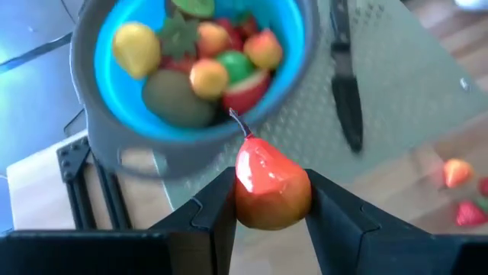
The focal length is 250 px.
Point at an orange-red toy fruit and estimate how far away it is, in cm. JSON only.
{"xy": [273, 188], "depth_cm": 8.4}
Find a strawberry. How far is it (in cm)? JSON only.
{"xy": [471, 217], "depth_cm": 31.9}
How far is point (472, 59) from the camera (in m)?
0.403
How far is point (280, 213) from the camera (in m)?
0.084
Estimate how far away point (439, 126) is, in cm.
23.3
